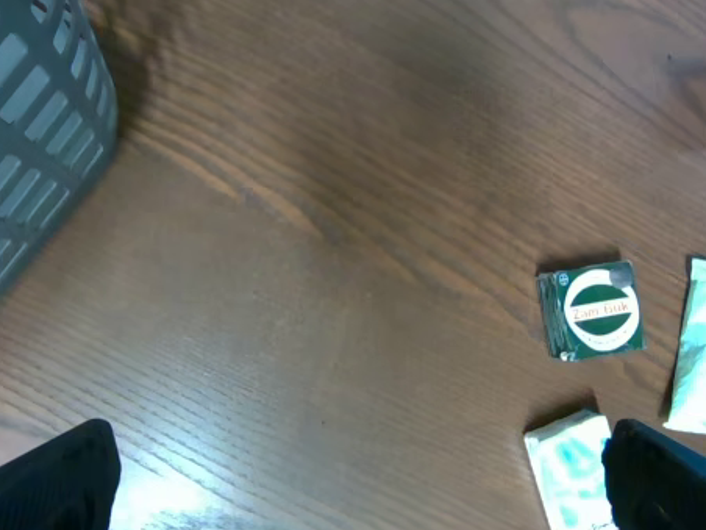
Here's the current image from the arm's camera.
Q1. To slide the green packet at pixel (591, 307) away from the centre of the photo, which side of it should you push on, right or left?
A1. Left

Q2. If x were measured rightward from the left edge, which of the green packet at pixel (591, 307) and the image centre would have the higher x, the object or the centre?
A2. The object

